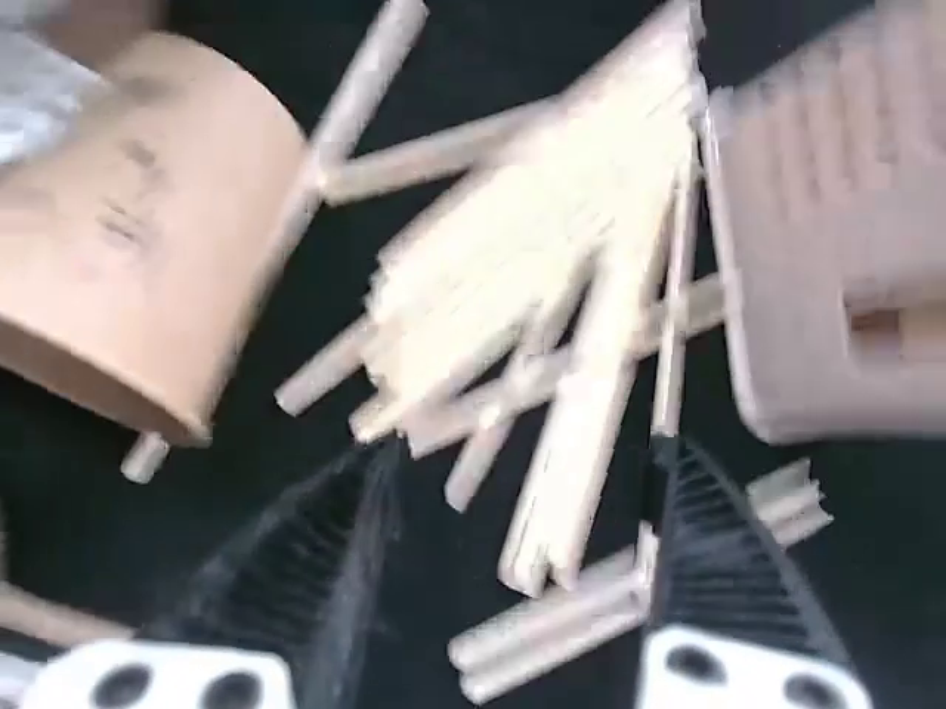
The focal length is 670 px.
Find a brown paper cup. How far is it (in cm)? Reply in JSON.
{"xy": [136, 244], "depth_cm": 15.1}
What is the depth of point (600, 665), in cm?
25.4
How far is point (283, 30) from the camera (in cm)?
22.9
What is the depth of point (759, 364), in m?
0.293
